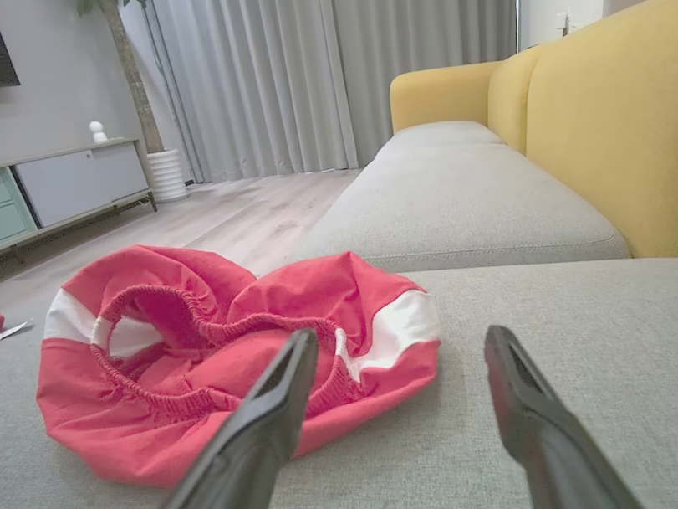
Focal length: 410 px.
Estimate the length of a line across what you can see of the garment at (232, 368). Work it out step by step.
Real size ≈ 25.1 cm
Opposite edges: (41, 362), (435, 375)
Apparent size = √((435 − 41)² + (375 − 362)²) = 394 px
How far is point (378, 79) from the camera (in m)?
3.367
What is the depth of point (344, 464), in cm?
22.4
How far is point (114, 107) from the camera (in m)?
2.942
